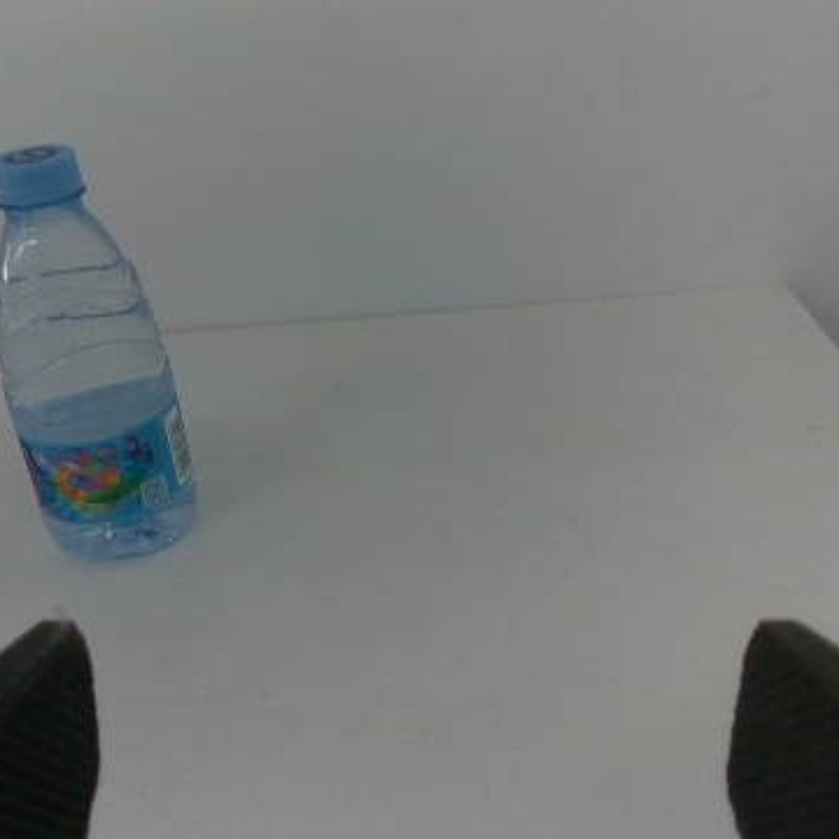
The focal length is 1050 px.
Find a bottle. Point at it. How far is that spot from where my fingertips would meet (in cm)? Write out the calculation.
Where the fingertips would meet: pixel (417, 698), depth ≈ 11.9 cm
Bottle: pixel (87, 369), depth ≈ 41.0 cm
Ahead = object depth − fingertip depth = 41.0 − 11.9 = 29.1 cm
Right of the fingertips ≈ -11.2 cm
Down from the fingertips ≈ -5.0 cm
Total distance = √(ahead² + right² + down²) = √(29.1² + (-11.2)² + (-5.0)²) = 31.6 cm
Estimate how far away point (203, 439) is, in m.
0.533
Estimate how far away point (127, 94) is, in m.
0.593
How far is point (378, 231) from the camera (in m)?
0.631
